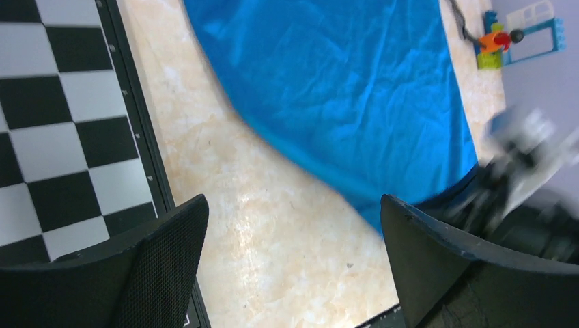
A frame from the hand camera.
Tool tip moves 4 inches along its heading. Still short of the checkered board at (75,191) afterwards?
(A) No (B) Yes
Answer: (A) No
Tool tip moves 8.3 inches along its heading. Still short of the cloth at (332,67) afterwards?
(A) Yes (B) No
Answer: (A) Yes
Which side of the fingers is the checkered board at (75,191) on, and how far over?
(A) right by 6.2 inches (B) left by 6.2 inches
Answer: (B) left by 6.2 inches
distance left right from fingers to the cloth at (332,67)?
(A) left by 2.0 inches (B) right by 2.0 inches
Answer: (B) right by 2.0 inches
